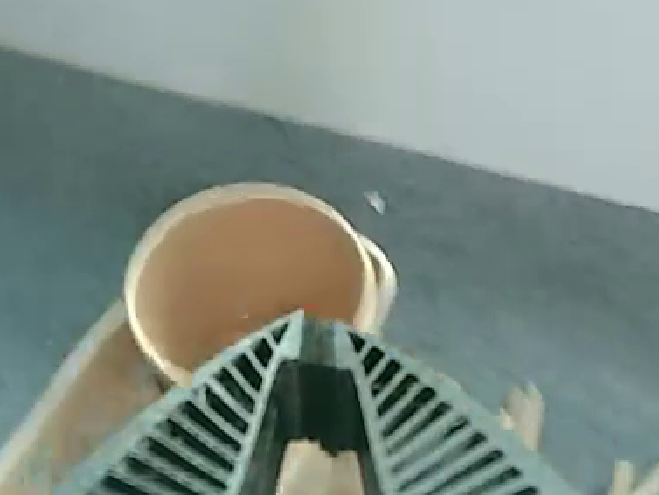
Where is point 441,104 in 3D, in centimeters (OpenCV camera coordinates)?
(6.7, -8.6, 46.5)

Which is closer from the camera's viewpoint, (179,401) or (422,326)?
(179,401)

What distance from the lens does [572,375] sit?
0.415 metres

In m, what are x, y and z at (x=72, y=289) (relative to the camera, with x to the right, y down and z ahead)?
(-0.145, 0.023, 0.463)

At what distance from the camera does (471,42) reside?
0.423 metres

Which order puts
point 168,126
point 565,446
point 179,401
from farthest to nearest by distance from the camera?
point 168,126, point 565,446, point 179,401

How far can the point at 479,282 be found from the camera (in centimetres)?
45.2

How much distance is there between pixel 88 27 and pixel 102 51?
20mm

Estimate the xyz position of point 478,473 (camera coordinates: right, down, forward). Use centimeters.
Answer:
(1.7, 2.6, 9.3)

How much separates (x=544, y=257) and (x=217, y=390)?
0.378 meters

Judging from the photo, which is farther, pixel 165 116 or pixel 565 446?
pixel 165 116

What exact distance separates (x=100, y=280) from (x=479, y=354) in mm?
219

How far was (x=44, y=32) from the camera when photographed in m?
0.542

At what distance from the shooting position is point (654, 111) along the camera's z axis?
414 mm

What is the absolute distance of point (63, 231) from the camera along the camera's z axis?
1.602 feet

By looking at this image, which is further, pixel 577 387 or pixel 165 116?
pixel 165 116

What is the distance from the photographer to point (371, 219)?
0.483 m

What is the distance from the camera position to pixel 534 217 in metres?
0.478

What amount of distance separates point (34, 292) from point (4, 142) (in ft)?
0.424

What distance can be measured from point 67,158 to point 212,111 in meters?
0.098

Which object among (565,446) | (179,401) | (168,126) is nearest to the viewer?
(179,401)

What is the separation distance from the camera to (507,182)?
495 millimetres

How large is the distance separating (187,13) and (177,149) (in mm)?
92
